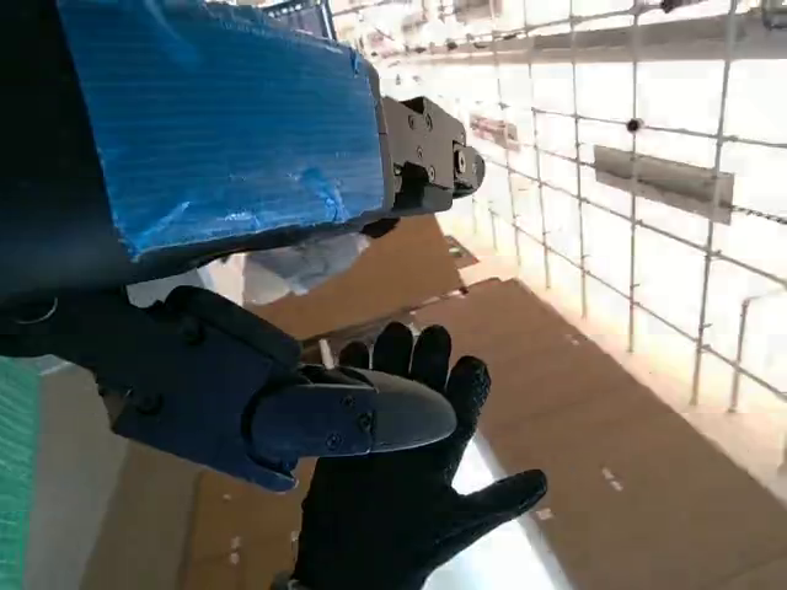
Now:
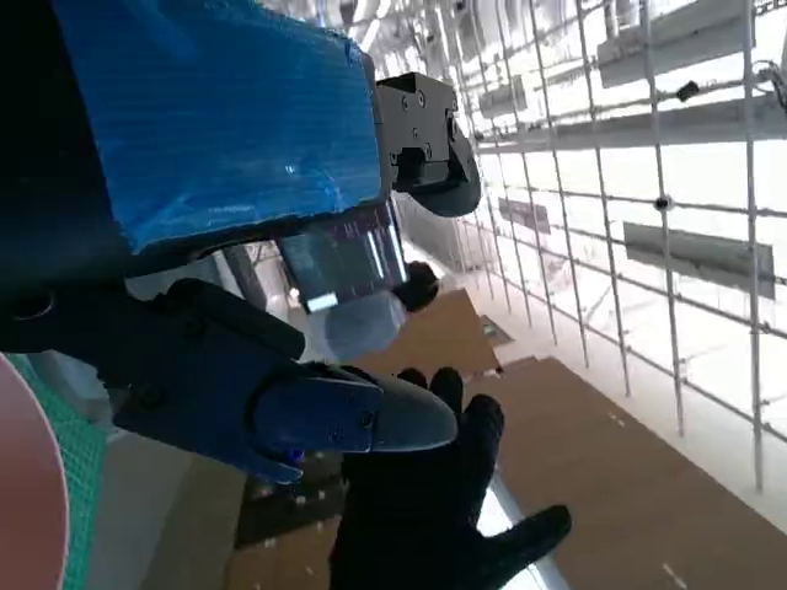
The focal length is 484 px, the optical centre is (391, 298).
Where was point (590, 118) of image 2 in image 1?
[569, 29]
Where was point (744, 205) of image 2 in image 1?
[713, 131]
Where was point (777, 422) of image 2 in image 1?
[719, 343]
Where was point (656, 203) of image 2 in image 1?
[627, 125]
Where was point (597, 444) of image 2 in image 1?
[552, 363]
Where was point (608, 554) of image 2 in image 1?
[555, 462]
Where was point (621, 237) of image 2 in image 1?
[590, 160]
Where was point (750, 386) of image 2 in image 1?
[699, 309]
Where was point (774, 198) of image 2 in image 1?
[743, 125]
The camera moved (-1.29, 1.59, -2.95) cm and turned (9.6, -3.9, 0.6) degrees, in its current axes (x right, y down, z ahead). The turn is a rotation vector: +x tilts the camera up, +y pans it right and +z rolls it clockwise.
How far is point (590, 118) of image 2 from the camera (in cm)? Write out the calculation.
Same point in image 1: (569, 29)
Lens distortion: small
Corrected for the turn = (569, 29) rotated by (-9.6, 3.9, -0.6) degrees = (590, 120)
Shift in y = 120 - 118 = 2 px, too small to triangulate
Depth: about 330.5 cm
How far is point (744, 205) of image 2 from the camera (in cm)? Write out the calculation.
Same point in image 1: (713, 131)
Lens distortion: small
Corrected for the turn = (713, 131) rotated by (-9.6, 3.9, -0.6) degrees = (746, 208)
Shift in y = 208 - 205 = 3 px, too small to triangulate
Depth: about 240.5 cm
